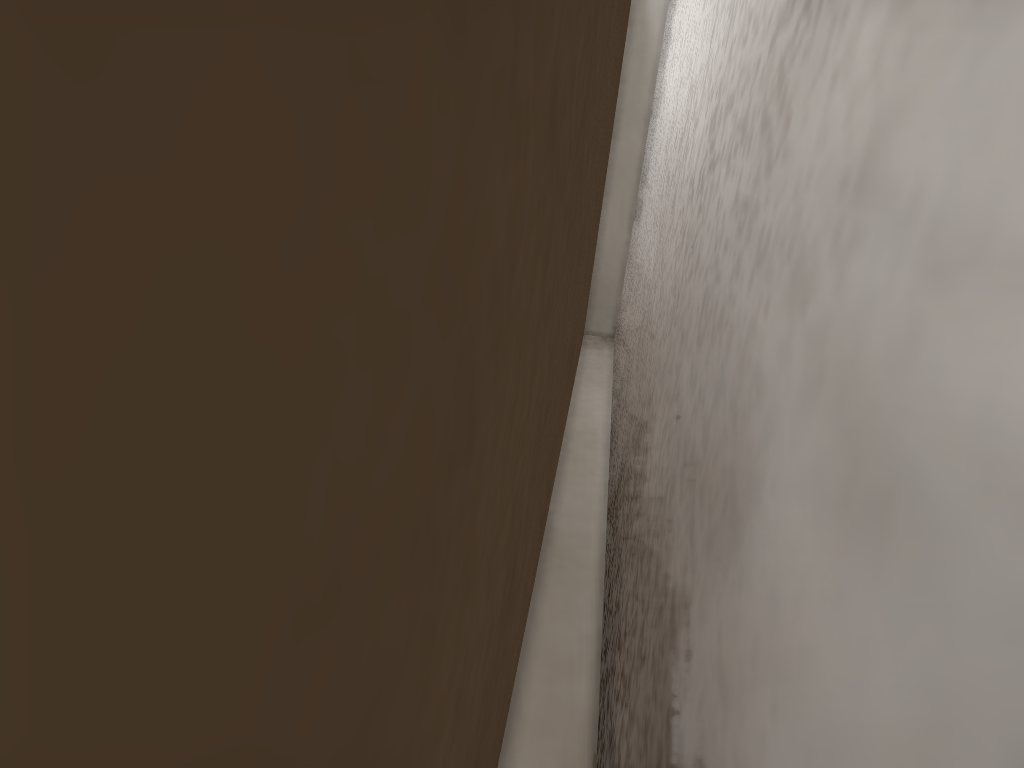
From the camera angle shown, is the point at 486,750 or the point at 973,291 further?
the point at 486,750

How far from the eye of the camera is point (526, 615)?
1609 mm

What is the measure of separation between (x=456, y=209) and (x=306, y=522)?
0.498ft

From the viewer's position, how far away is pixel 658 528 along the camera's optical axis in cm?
93.4

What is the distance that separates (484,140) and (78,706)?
0.870 ft

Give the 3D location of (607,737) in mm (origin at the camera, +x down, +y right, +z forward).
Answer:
(655, 177, 1187)

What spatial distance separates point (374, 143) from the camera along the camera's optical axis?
0.166 m

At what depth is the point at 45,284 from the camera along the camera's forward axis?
0.242 ft

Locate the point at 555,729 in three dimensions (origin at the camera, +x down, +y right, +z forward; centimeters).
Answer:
(74.4, 9.4, 138.0)

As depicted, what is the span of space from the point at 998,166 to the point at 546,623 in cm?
160.8

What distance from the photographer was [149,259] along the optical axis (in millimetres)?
90

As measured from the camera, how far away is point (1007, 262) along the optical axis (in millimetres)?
217

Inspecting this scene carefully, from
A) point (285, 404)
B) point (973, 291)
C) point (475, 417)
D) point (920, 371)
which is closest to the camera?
point (285, 404)

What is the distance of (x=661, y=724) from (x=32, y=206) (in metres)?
0.767

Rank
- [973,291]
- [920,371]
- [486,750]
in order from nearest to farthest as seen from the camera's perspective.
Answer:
[973,291] < [920,371] < [486,750]

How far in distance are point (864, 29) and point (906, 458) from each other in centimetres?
27.9

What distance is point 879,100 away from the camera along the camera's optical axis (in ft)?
1.143

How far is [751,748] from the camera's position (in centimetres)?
39.9

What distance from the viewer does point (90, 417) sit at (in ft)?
0.274

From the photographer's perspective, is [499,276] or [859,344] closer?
[859,344]

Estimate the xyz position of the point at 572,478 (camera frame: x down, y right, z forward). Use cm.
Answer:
(35.2, 22.5, 238.7)

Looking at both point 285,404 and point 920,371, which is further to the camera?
point 920,371

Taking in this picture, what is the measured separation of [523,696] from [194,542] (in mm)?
1506
